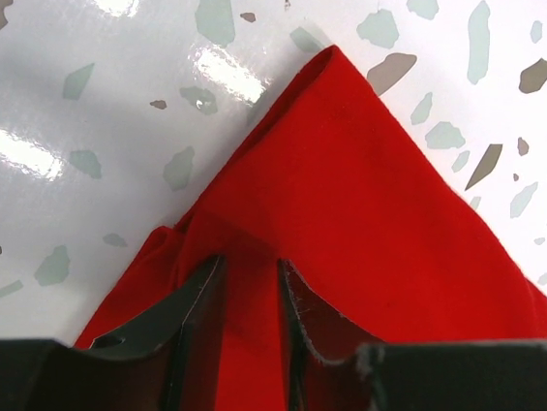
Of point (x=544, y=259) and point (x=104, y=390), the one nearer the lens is point (x=104, y=390).
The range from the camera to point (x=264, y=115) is 5.5 inches.
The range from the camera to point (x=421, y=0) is 5.6 inches.
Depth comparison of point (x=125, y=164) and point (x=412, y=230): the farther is point (x=412, y=230).
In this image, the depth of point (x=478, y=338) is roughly 8.6 inches.
